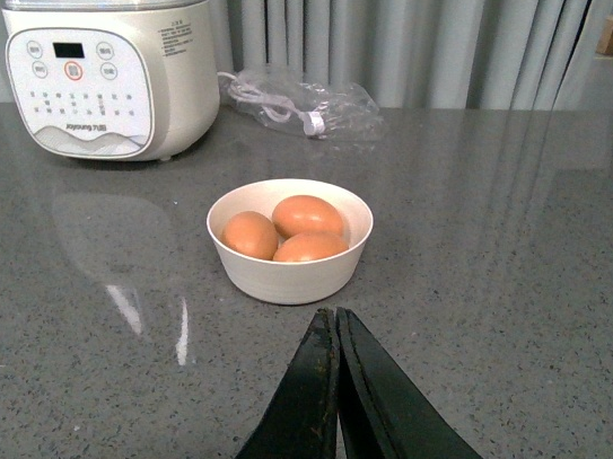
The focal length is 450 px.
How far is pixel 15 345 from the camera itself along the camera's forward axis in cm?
27.8

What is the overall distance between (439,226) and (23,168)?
470 millimetres

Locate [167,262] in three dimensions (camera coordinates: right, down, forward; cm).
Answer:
(-11.2, 2.6, 35.9)

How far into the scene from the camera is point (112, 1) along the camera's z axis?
1.378 feet

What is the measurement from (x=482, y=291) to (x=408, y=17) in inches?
19.04

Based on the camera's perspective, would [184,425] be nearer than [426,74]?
Yes

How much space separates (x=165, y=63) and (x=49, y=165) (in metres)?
0.20

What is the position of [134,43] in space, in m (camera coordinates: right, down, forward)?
(-0.164, -0.179, 0.418)

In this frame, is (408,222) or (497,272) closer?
(497,272)

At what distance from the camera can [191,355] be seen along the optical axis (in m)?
0.28

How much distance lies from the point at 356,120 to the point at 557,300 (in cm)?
34.7

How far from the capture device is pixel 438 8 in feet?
2.22

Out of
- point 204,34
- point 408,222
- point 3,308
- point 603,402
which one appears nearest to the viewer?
point 603,402

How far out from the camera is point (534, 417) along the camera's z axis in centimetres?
24.5

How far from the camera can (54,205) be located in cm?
43.4

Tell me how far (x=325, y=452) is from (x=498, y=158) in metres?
0.56

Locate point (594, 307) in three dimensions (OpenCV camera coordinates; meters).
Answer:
(0.202, 0.055, 0.323)

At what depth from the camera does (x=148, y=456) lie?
219 millimetres

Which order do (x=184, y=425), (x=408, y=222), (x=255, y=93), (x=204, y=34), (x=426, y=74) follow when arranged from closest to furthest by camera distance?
(x=184, y=425)
(x=408, y=222)
(x=204, y=34)
(x=255, y=93)
(x=426, y=74)

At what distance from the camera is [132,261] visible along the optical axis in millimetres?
359

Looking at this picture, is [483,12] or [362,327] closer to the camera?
[362,327]

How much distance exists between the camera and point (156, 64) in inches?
17.36

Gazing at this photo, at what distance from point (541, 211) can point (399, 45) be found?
0.37 meters
